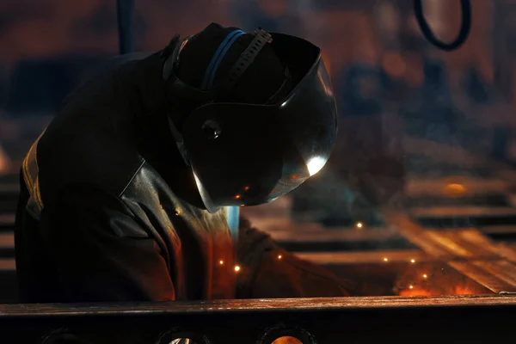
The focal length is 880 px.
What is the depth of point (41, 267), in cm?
155.9
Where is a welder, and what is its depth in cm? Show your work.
Location: (177, 173)
Edge pixels: (20, 276), (327, 75)
Apparent size = sqrt((327 - 20)^2 + (276 - 75)^2) = 367 px
Actual size ≈ 60.7 cm
Distance from the camera = focal length * actual size / apparent size = 880 * 60.7 / 367 = 145.5 cm
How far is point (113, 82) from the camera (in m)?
1.53
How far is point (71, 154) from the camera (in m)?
1.43
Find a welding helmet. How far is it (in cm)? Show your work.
Location: (254, 130)
Edge pixels: (196, 181), (320, 49)
Apparent size = sqrt((320 - 196)^2 + (181 - 49)^2) = 181 px
Actual size ≈ 29.6 cm
Distance from the camera = focal length * actual size / apparent size = 880 * 29.6 / 181 = 143.9 cm
